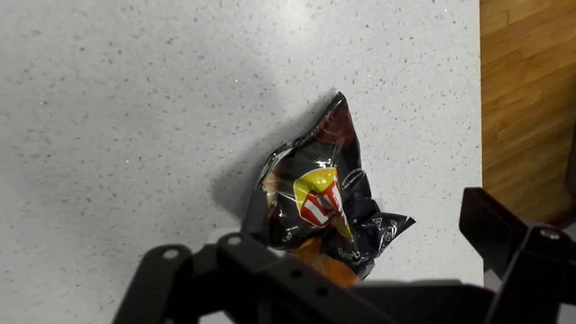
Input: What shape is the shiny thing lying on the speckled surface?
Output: Crumpled and irregular, with pointed corners
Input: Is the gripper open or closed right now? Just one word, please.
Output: Open
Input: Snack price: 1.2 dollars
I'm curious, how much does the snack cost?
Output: The snack costs 1.2 dollars.
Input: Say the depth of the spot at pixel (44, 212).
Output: 24.4 centimeters
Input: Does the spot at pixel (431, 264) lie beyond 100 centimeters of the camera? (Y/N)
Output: N
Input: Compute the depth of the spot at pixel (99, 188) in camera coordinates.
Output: 24.8 centimeters
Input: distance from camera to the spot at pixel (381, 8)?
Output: 26.1 centimeters
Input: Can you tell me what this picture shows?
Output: A crumpled, shiny black packet with a red and yellow logo lies on a speckled white surface, with black gripper fingers in front and a wooden floor off to the side.
